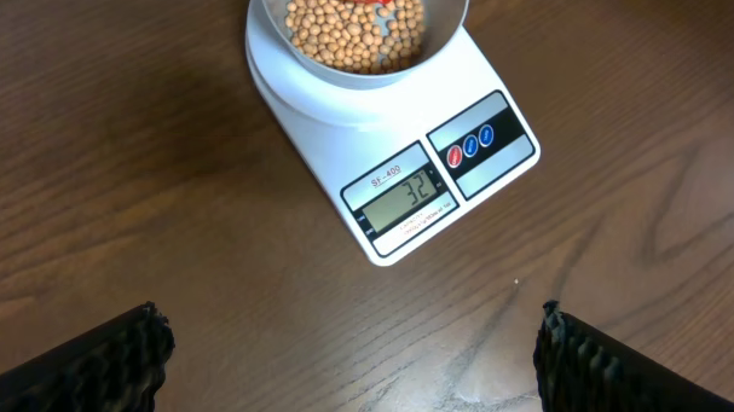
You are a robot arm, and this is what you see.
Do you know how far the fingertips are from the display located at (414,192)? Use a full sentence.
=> Distance from the claw tips to the display located at (414,192) is estimated at 185 millimetres.
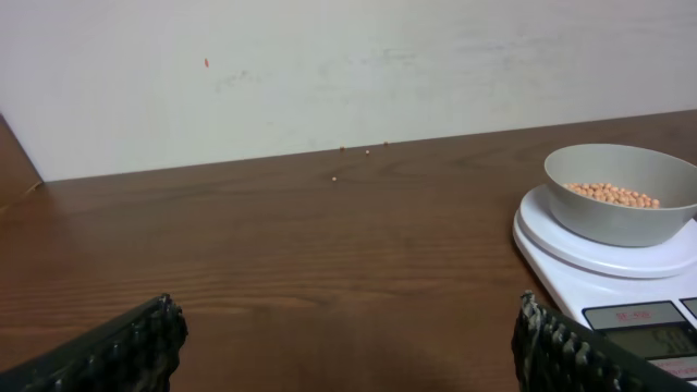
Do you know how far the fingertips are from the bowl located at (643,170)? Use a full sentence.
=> Distance from the claw tips to the bowl located at (643,170) is estimated at 367 millimetres.
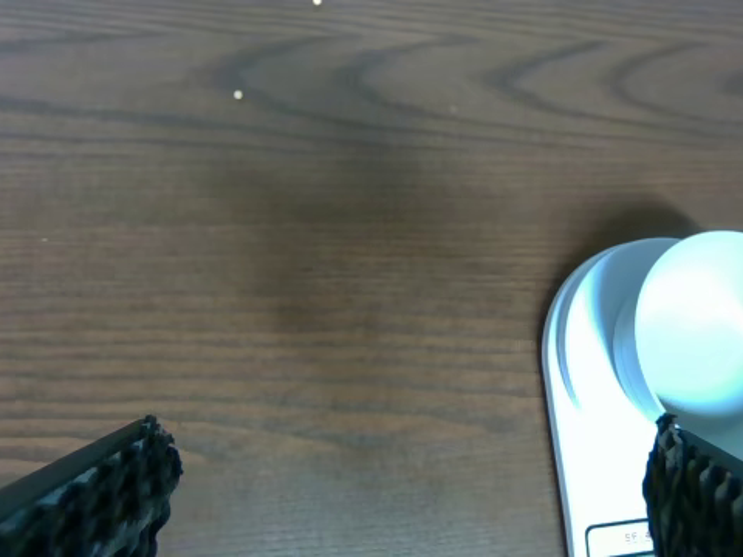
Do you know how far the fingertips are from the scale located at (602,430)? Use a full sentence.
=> Distance from the claw tips to the scale located at (602,430) is estimated at 219 millimetres.
